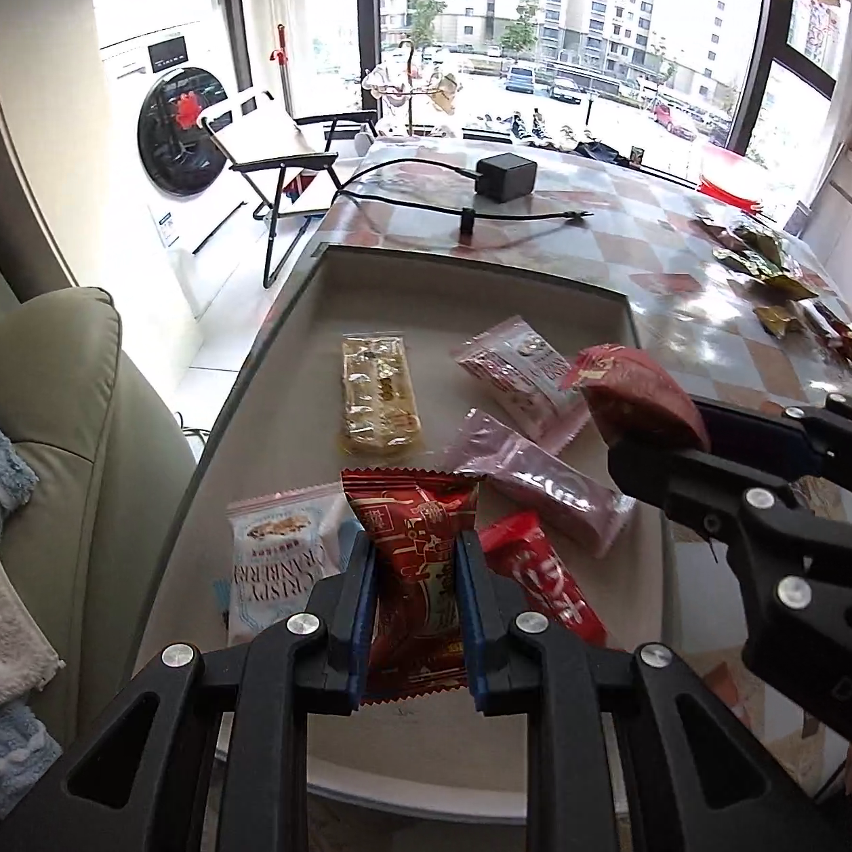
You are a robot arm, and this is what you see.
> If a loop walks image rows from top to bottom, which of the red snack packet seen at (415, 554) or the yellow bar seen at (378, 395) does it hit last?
the red snack packet
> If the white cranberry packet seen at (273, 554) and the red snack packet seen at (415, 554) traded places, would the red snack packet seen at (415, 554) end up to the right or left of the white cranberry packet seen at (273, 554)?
left
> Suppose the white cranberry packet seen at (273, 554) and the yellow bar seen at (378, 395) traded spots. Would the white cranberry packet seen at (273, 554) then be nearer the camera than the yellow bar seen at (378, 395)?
no
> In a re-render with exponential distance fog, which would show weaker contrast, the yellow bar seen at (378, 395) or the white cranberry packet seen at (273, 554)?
the yellow bar
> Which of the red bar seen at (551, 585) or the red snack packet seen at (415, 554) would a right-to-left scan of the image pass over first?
the red bar
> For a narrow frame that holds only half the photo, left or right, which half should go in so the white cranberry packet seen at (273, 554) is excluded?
right
